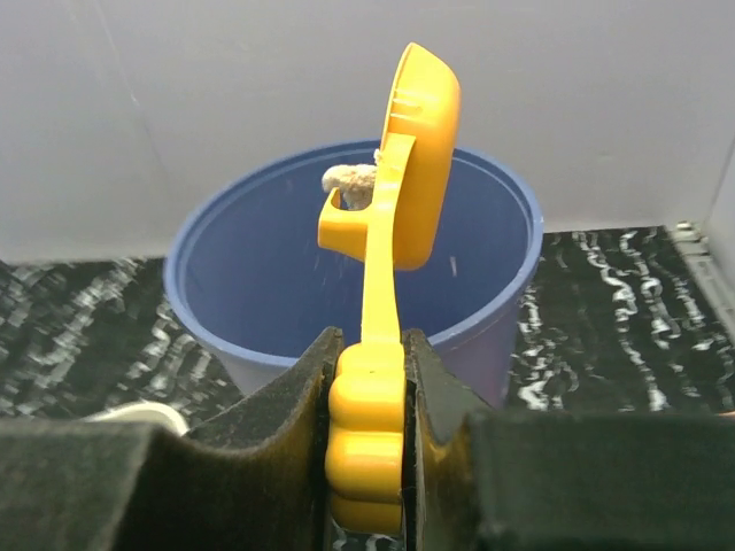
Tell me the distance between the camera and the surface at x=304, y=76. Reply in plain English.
Measured from the camera, the surface at x=304, y=76 is 0.634 meters away.
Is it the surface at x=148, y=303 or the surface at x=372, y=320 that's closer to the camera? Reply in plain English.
Measured from the camera, the closer of the surface at x=148, y=303 and the surface at x=372, y=320 is the surface at x=372, y=320.
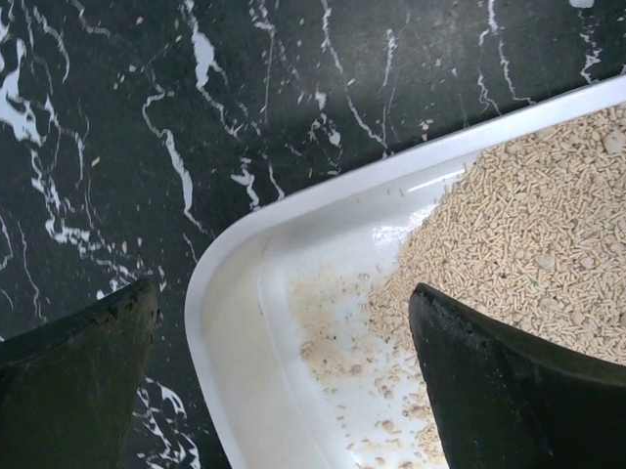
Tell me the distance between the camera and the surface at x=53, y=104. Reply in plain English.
Measured from the camera, the surface at x=53, y=104 is 0.243 meters away.
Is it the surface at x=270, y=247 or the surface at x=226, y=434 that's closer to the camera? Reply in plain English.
Measured from the camera, the closer of the surface at x=270, y=247 and the surface at x=226, y=434 is the surface at x=226, y=434.
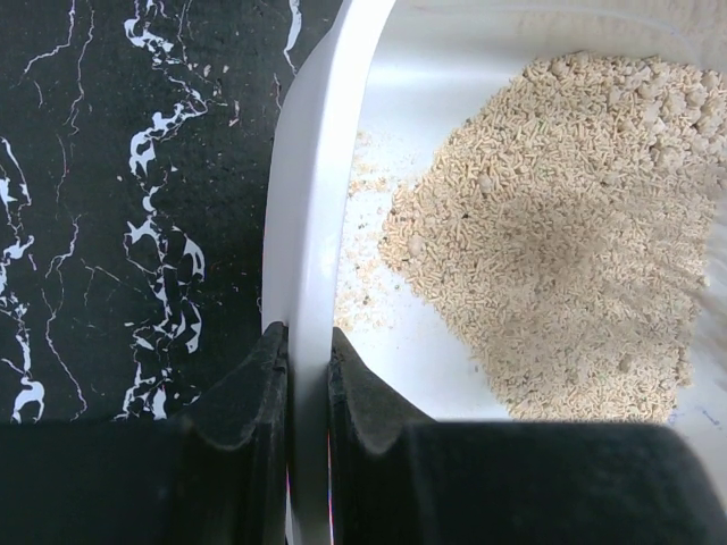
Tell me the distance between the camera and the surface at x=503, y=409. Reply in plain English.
Measured from the camera, the surface at x=503, y=409 is 0.277 meters away.
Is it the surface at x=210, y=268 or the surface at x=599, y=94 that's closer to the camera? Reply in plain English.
Measured from the camera, the closer of the surface at x=210, y=268 and the surface at x=599, y=94 is the surface at x=599, y=94.
